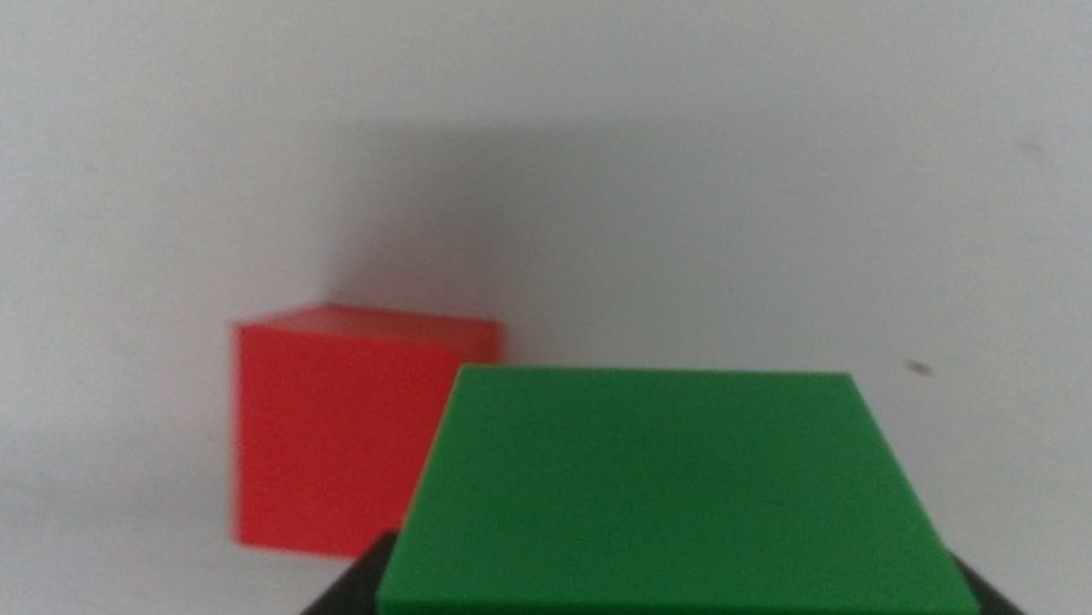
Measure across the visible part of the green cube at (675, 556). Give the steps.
Actual span ≈ 5.5 cm
Edges: (395, 556), (949, 556)
Apparent span = 949 - 395 = 554 px
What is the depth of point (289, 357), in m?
0.217
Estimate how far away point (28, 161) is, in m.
0.270
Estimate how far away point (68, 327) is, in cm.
27.4
